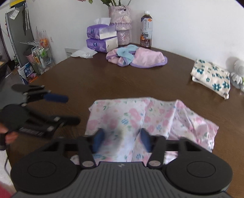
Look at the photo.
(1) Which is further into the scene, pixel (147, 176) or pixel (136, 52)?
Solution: Pixel (136, 52).
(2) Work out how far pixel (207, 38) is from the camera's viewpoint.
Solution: 372 mm.
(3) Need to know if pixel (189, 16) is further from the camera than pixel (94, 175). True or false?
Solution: True.
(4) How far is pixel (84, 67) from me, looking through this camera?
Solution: 438 mm.
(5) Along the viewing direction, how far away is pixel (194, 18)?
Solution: 348 mm.
